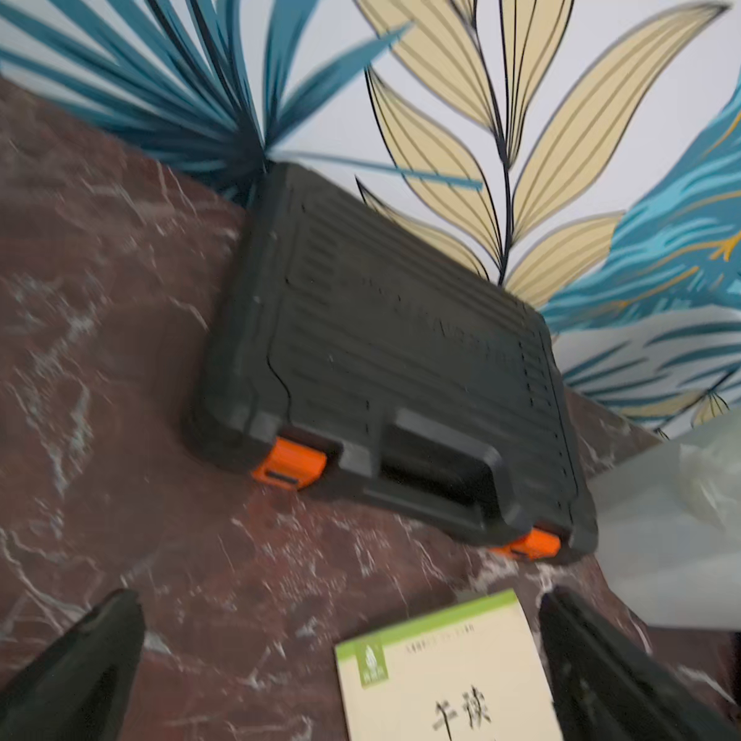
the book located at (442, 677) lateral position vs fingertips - 75 millimeters to the right
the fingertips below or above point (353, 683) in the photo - above
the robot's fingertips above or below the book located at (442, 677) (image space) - above
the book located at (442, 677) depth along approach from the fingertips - 113 millimeters
